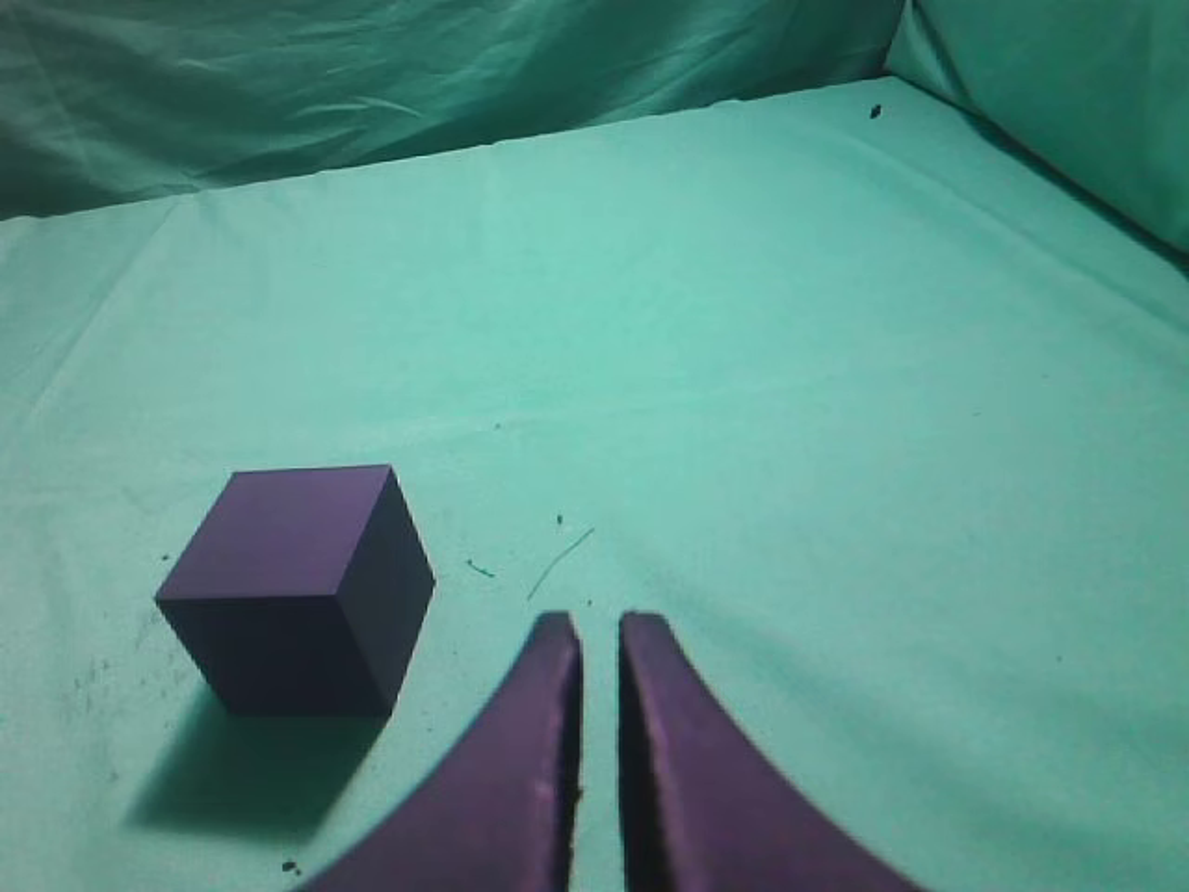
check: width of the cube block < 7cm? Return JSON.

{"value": false}

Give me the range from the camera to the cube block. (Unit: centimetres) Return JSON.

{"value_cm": 24.6}

